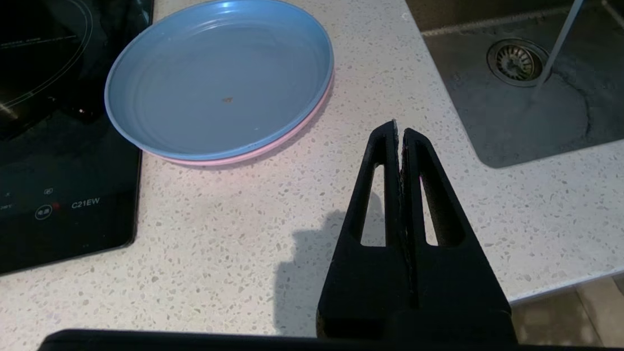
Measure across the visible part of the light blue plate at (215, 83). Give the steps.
Real size ≈ 18.9 cm
Endpoints: (107, 112), (333, 53)
Apparent size = √((333 - 107)² + (112 - 53)²) = 234 px
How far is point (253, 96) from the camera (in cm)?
32.4
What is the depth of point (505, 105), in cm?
62.7
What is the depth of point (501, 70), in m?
0.67
